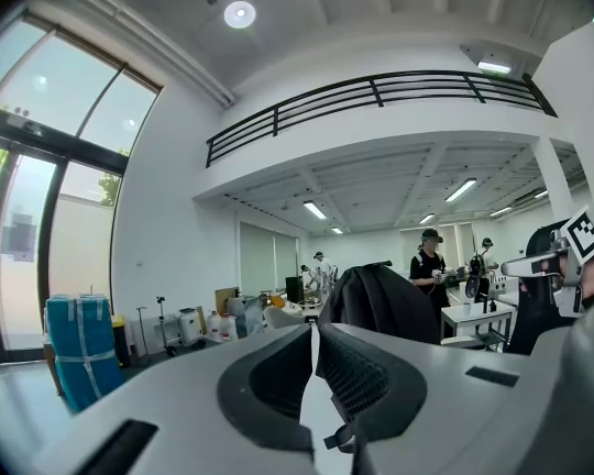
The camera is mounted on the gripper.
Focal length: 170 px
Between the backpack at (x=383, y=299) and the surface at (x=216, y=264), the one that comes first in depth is the backpack at (x=383, y=299).
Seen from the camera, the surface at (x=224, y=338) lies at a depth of 6.9 feet.
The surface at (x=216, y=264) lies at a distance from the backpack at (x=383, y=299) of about 10.0 feet.
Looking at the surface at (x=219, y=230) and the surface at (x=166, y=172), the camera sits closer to the surface at (x=166, y=172).
